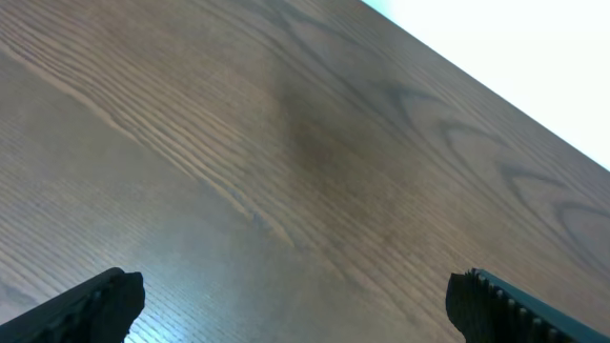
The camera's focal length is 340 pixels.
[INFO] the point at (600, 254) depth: 48.7 centimetres.
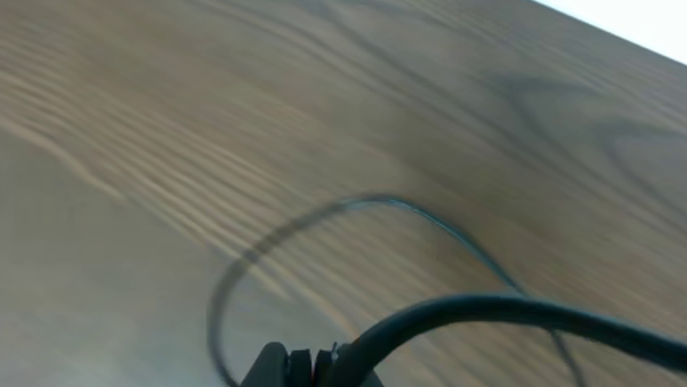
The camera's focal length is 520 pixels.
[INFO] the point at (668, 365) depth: 38.1 centimetres.
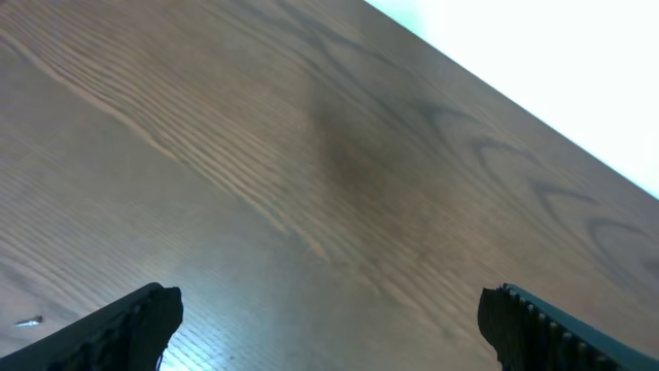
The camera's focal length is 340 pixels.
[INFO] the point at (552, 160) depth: 49.4 centimetres.
